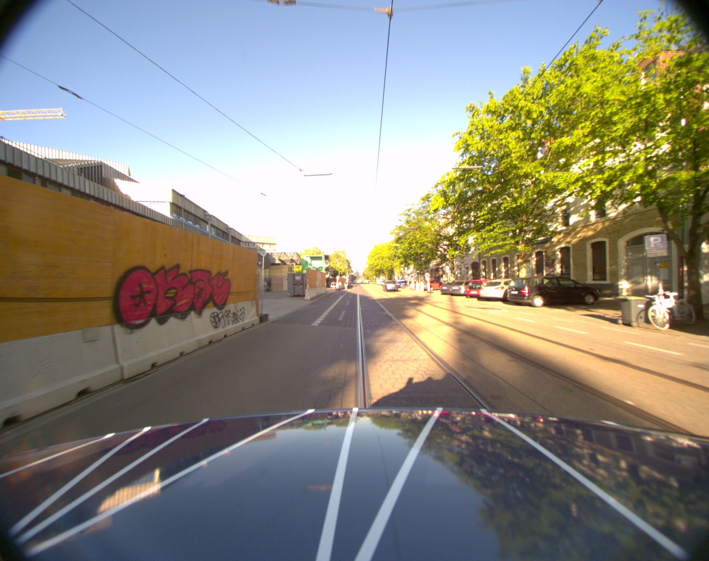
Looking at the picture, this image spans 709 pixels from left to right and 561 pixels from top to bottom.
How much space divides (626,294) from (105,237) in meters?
22.0

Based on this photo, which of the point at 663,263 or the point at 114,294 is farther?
the point at 663,263

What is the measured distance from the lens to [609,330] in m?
7.65

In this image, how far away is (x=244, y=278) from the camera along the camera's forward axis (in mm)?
9340

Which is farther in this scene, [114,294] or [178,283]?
[178,283]

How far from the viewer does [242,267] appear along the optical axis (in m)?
9.00

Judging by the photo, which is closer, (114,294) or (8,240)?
(8,240)

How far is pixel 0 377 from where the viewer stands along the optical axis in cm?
301

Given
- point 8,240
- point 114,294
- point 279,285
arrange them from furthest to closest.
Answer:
point 279,285 > point 114,294 > point 8,240

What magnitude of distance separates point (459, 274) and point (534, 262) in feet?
52.9

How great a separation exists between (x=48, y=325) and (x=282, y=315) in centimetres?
1060

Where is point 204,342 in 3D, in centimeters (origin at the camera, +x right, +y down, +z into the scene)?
(-410, 161, 674)

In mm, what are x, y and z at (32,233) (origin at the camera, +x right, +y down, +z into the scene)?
(-4253, -648, 3274)

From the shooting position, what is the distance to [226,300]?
8126 millimetres

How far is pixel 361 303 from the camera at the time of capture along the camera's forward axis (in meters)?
18.0

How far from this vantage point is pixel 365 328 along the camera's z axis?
8634 millimetres

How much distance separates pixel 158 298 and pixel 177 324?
854mm

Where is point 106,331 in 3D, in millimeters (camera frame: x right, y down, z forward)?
(-4273, 827, 4260)

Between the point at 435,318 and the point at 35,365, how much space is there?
406 inches

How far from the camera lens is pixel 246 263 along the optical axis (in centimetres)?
935

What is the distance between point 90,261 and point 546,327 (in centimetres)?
1126

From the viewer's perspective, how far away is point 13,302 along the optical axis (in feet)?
10.3

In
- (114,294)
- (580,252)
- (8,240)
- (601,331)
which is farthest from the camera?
(580,252)
